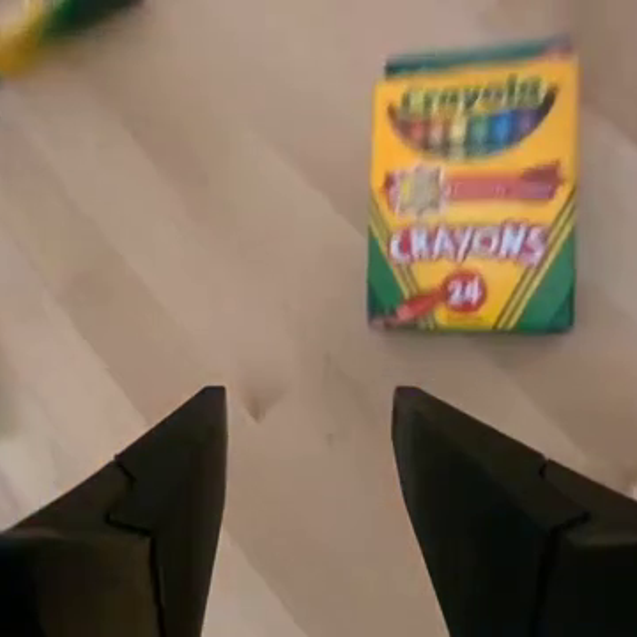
> aim check on the box located at x=475, y=186, tolerance 2 in
no
> Would moving the gripper 7 in in its pointing direction leave it still before the box located at x=475, y=186?
no
